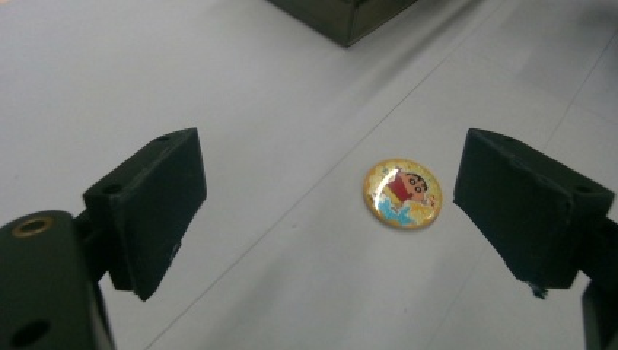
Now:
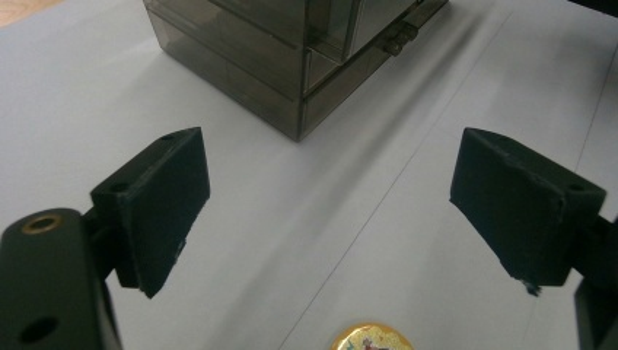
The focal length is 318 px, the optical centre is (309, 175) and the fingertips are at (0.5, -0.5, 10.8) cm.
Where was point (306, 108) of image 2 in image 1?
[357, 12]
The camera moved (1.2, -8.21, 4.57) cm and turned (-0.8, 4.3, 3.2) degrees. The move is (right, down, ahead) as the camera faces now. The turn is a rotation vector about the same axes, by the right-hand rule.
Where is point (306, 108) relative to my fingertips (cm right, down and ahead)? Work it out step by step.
In image 1: (357, 12)
Lens distortion: small
Without the rotation = (357, 12) rotated by (0.8, -4.3, -3.2) degrees = (324, 6)
Shift in y = 6 - 108 = -102 px
Pixels from centre = 6 - 175 = -169 px
Depth = (focal length · move down - pixels from centre · move ahead) / shift = (318 · (-8.21) - (-169) · 4.57) / (-102) = (-2610.78 - (-772.33)) / (-102) = -1838.45 / (-102) = 18.0 cm
Right of the camera = (x - centre x) · depth / focal length = (306 - 309) · 18.0 / 318 = -0.2 cm
Down from the camera = (y - centre y) · depth / focal length = (108 - 175) · 18.0 / 318 = -3.8 cm
Offset = (right, down, depth) - fingertips = (-0.2, -3.8, 18.0) - (0.5, -0.5, 10.8) = (-0.7, -3.3, 7.2) cm
If I closed now, would that point be between the fingertips? no
